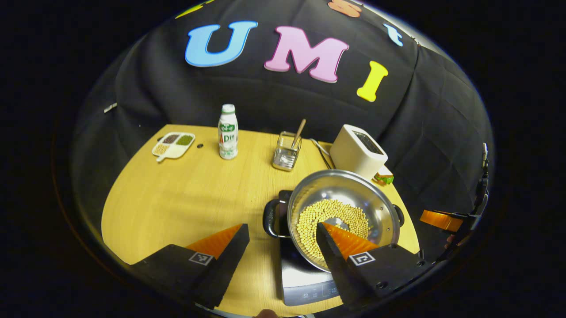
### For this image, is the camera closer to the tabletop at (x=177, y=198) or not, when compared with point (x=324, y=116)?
Yes.

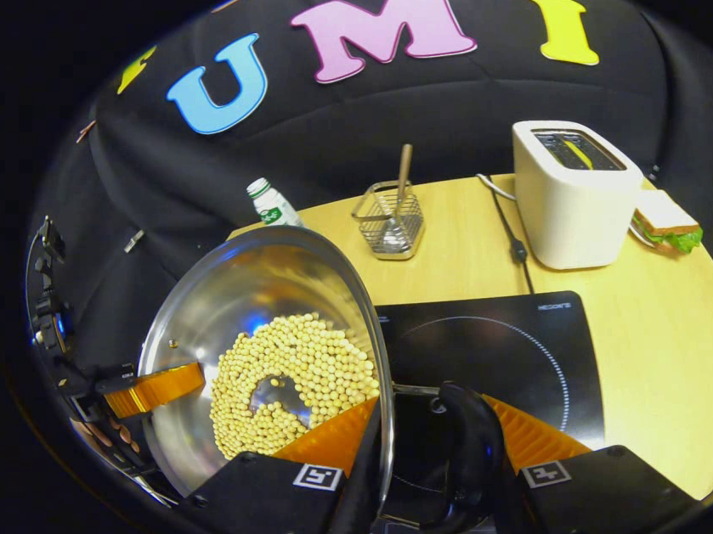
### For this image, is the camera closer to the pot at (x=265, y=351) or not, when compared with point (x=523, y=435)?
No.

